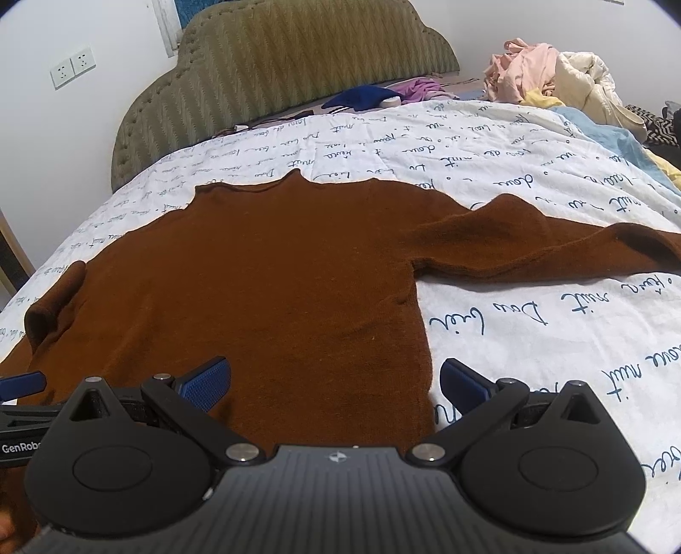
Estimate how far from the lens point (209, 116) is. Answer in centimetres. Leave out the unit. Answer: 100
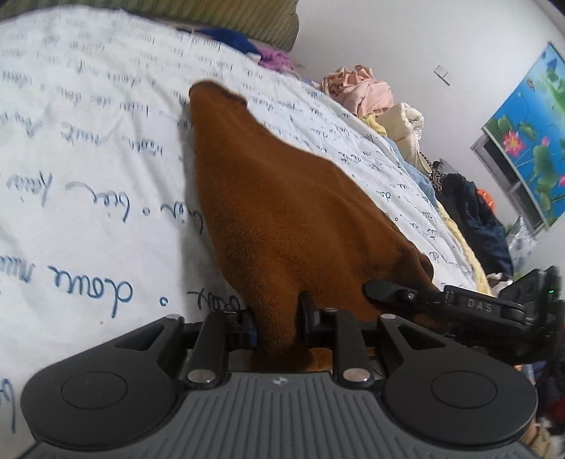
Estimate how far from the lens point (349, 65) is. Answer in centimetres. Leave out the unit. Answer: 177
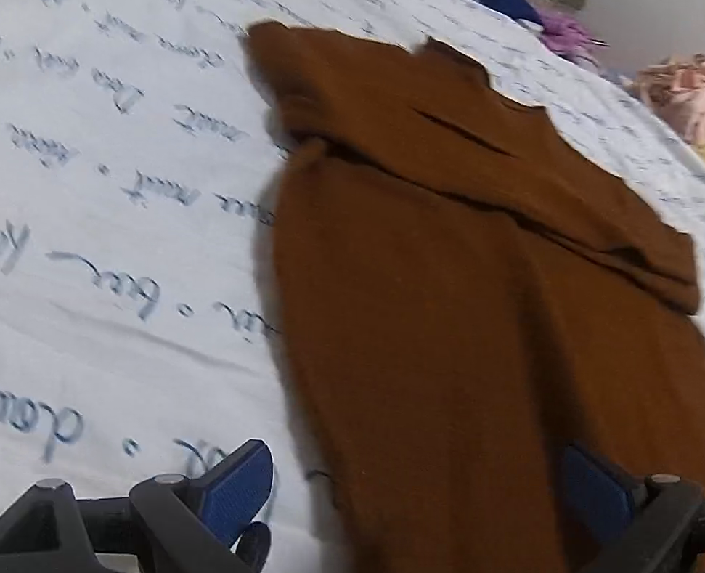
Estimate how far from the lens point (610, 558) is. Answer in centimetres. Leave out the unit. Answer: 6
